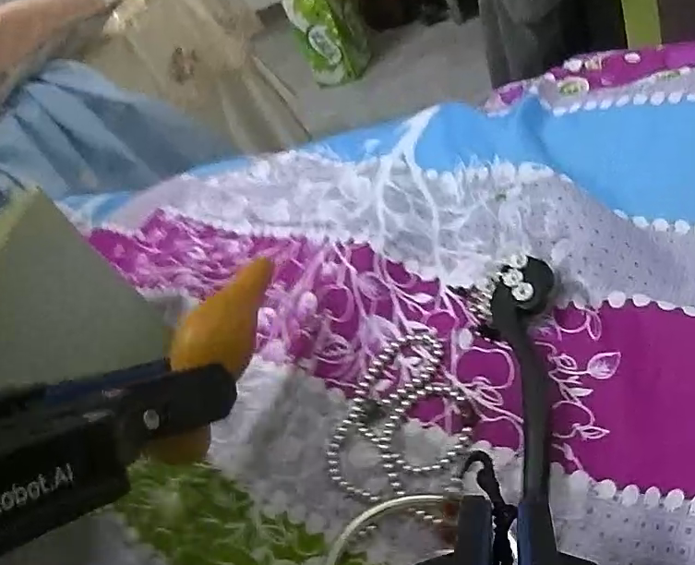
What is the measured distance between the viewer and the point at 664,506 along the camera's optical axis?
130mm

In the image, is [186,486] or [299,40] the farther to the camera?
[299,40]

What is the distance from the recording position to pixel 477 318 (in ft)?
0.685

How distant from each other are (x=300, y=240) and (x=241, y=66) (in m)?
0.643

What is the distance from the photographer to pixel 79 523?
0.718 feet

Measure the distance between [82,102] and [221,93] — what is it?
27.8cm

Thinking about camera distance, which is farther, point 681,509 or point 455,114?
point 455,114

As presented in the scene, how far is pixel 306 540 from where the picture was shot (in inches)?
6.99

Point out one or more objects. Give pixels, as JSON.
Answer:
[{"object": "dark cord", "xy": [502, 543]}]

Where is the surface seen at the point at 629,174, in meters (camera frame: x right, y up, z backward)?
(0.114, 0.048, -0.212)

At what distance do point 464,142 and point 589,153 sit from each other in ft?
0.206

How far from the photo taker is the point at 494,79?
823 millimetres

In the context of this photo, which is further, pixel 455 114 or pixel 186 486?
pixel 455 114

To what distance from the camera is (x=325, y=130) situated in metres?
1.288

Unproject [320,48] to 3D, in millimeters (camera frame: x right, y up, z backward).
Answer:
(-95, 590, -1359)

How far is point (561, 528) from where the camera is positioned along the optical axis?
0.145m

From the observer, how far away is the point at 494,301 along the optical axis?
0.200m
